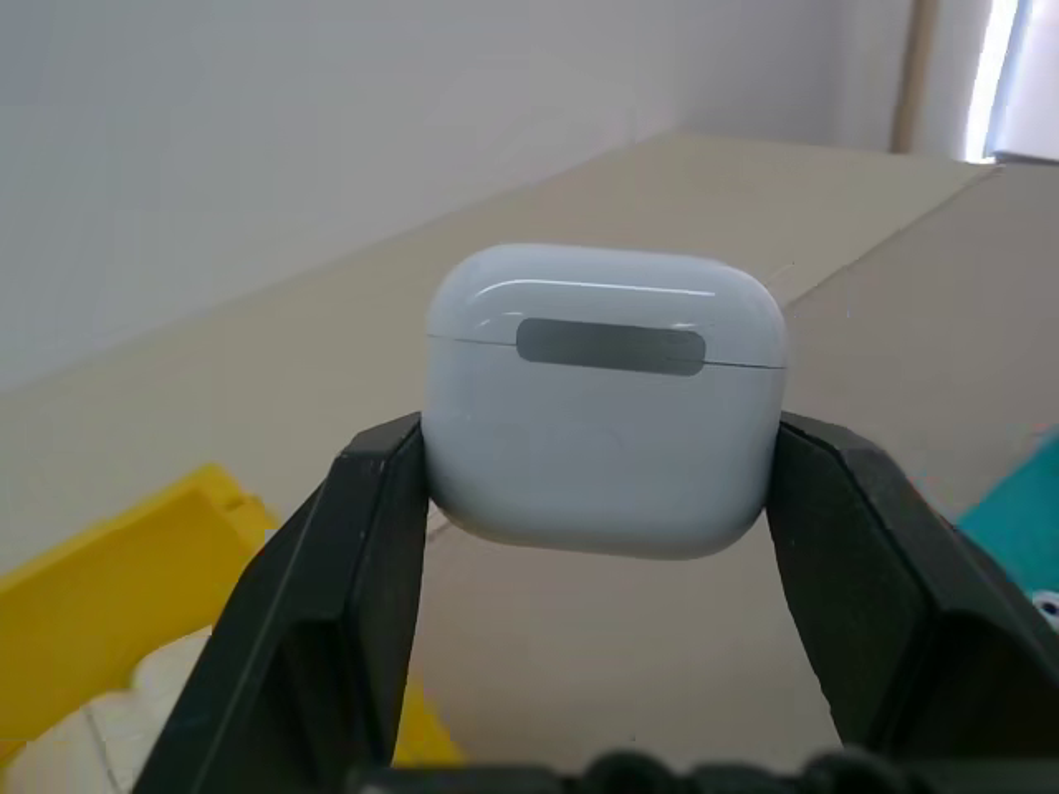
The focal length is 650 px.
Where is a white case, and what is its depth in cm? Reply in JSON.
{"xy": [601, 414], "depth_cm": 8.6}
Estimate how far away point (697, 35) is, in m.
0.830
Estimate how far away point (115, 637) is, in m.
0.221
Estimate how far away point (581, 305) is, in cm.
8.5
